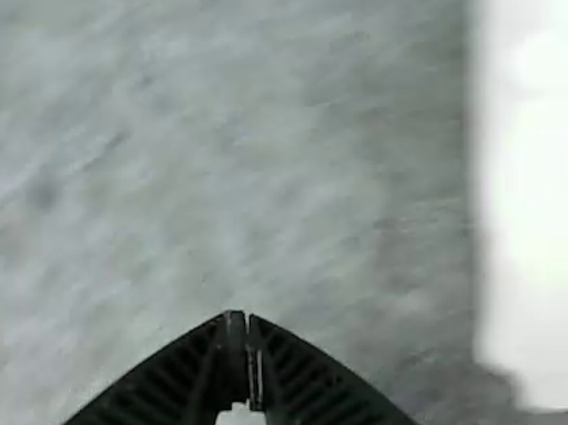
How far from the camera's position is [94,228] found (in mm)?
192

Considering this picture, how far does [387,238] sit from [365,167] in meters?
0.03

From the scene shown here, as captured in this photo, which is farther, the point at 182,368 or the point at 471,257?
the point at 471,257

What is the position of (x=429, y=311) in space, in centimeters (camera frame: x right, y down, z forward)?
(4.8, 3.3, 20.6)

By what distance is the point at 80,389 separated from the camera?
0.658 ft

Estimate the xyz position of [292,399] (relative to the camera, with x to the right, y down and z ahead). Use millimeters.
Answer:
(1, 31, 102)

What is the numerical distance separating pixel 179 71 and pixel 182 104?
0.033ft

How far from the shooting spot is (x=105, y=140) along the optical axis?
188mm

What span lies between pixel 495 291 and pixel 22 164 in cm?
15.7

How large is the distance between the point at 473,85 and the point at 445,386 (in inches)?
3.93

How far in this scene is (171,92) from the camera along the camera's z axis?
0.616 ft

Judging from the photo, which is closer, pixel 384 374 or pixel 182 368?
pixel 182 368

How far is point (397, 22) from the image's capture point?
18.9 cm

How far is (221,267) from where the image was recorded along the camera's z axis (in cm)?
19.7

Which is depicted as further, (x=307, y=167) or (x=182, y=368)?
(x=307, y=167)

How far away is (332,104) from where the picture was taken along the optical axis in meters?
0.19

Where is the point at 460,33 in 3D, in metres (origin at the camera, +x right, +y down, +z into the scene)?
(0.053, -0.054, 0.191)

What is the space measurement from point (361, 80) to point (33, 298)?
0.12 metres

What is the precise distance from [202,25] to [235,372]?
0.11m

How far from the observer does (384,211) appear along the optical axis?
0.652ft

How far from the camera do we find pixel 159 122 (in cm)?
18.9
